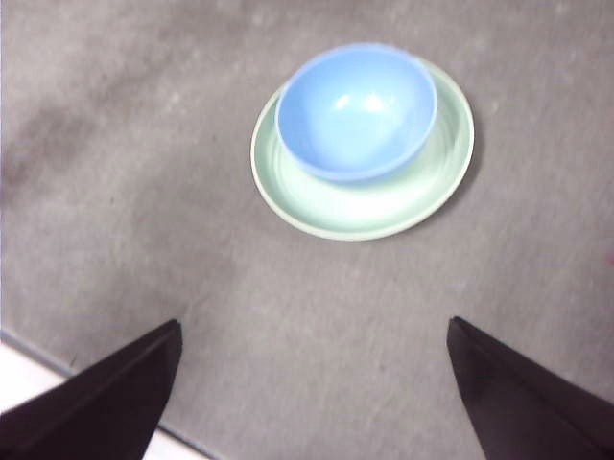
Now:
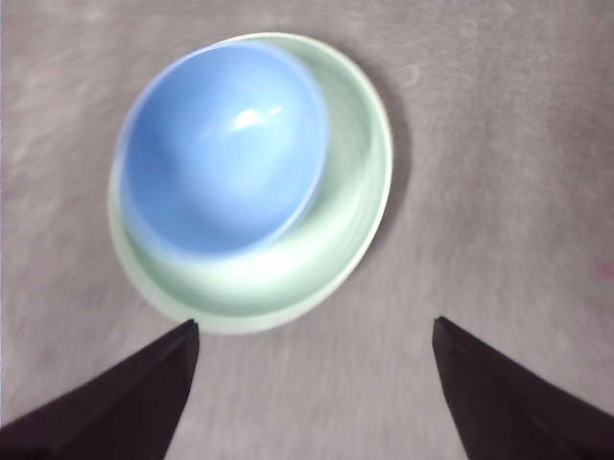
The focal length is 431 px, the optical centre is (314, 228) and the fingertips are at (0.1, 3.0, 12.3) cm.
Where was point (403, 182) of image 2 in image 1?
[473, 174]
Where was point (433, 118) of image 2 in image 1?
[502, 136]
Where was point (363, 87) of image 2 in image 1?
[460, 100]
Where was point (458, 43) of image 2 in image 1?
[529, 93]
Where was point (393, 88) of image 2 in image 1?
[478, 112]
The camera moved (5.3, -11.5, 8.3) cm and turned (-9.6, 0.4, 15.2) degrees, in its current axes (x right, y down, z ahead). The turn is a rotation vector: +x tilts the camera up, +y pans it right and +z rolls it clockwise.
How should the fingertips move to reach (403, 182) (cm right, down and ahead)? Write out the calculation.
In image 1: (473, 174)
Lens distortion: small
Without the rotation = (473, 174) rotated by (9.6, -0.4, -15.2) degrees = (446, 58)
Disparity in y = 58 - 182 = -124 px
Pixels from centre = 58 - 228 = -170 px
Depth = (focal length * move down - pixels from centre * move ahead) / disparity = (431 * (-11.5) - (-170) * 8.3) / (-124) = (-4956.5 - (-1411)) / (-124) = -3545.5 / (-124) = 28.6 cm
Right of the camera = (x - centre x) * depth / focal length = (403 - 314) * 28.6 / 431 = 5.9 cm
Down from the camera = (y - centre y) * depth / focal length = (182 - 228) * 28.6 / 431 = -3.1 cm
From the fingertips = (right, down, depth) - fingertips = (5.9, -3.1, 28.6) - (0.1, 3.0, 12.3) = (5.8, -6.1, 16.3) cm
Between the fingers? no
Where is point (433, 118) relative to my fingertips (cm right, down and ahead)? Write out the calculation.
In image 1: (502, 136)
Lens distortion: small
Without the rotation = (502, 136) rotated by (9.6, -0.4, -15.2) degrees = (468, 8)
Disparity in y = 8 - 118 = -110 px
Pixels from centre = 8 - 228 = -220 px
Depth = (focal length * move down - pixels from centre * move ahead) / disparity = (431 * (-11.5) - (-220) * 8.3) / (-110) = (-4956.5 - (-1826)) / (-110) = -3130.5 / (-110) = 28.5 cm
Right of the camera = (x - centre x) * depth / focal length = (433 - 314) * 28.5 / 431 = 7.9 cm
Down from the camera = (y - centre y) * depth / focal length = (118 - 228) * 28.5 / 431 = -7.3 cm
From the fingertips = (right, down, depth) - fingertips = (7.9, -7.3, 28.5) - (0.1, 3.0, 12.3) = (7.8, -10.3, 16.2) cm
Between the fingers? no
